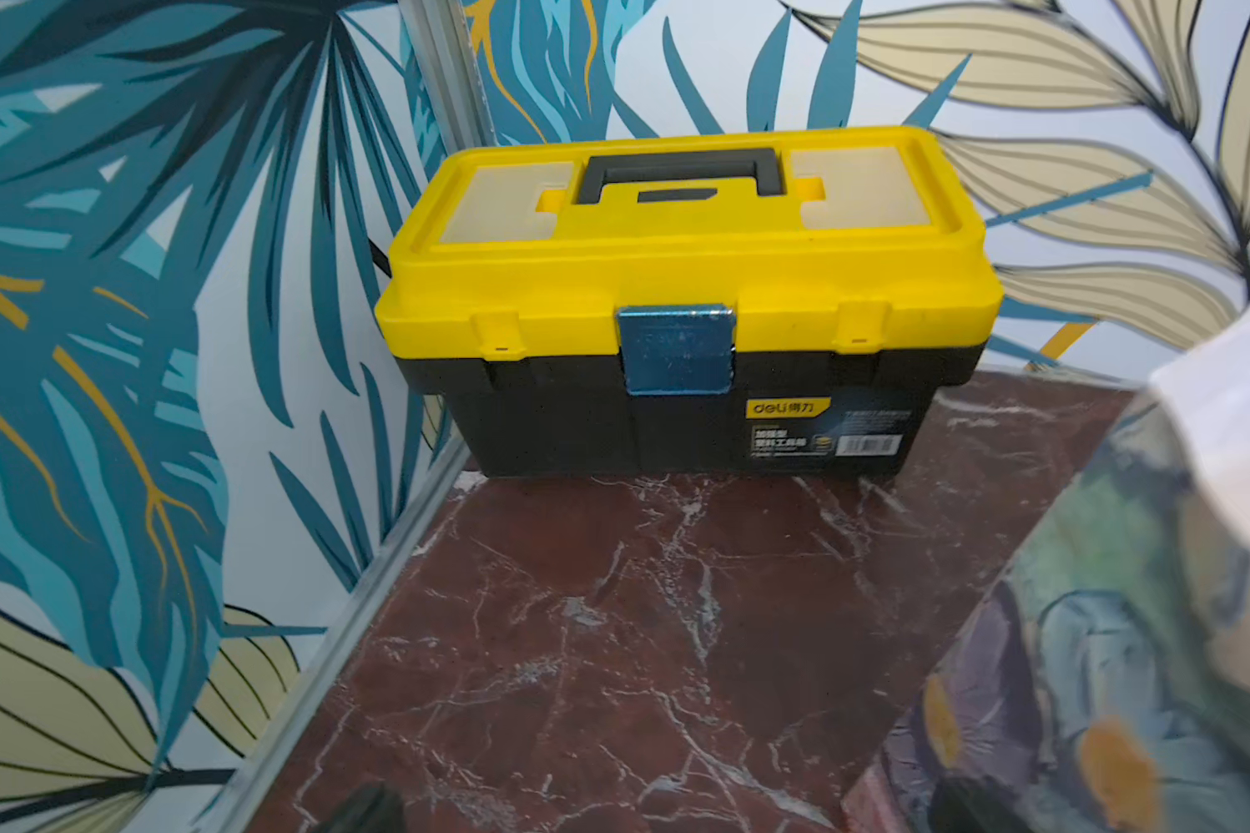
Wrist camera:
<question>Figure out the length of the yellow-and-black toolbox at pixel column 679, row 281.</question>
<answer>34.8 cm</answer>
